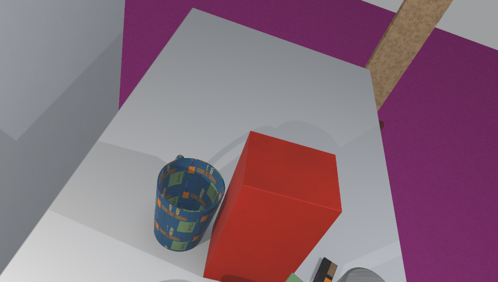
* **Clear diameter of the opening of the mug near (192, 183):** 88 millimetres
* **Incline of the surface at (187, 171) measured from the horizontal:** 87 deg
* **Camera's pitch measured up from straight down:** 49 deg
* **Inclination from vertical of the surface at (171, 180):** 4 deg
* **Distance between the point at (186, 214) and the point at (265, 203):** 120 millimetres
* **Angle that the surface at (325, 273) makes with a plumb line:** 90 deg
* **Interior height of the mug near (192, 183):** 111 millimetres
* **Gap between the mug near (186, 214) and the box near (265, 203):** 5 millimetres
